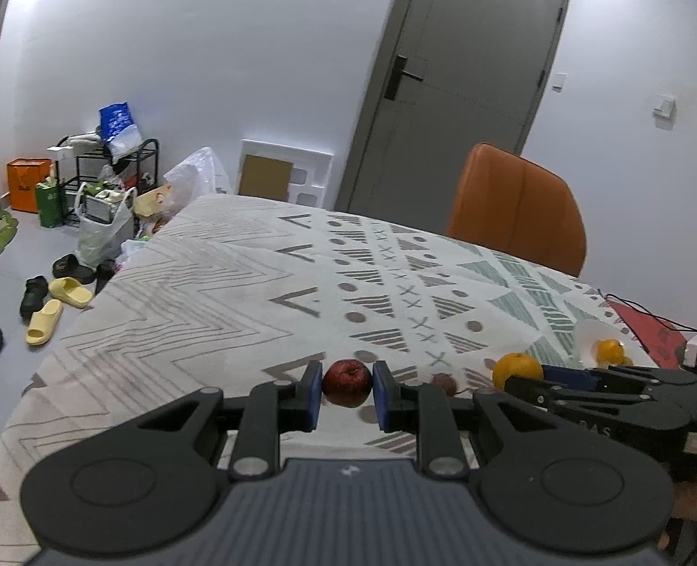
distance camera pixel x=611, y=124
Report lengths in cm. I'd estimate 90.2 centimeters.
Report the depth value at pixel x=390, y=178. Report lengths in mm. About 1631 millimeters from the camera.
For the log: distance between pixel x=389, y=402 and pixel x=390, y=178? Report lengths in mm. About 1645 millimeters, straight-line.
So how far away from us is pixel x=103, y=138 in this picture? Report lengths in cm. Depth: 117.5 centimeters.
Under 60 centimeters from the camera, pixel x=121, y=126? no
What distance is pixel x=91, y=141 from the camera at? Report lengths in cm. It's roughly 121.0 centimeters from the lens.
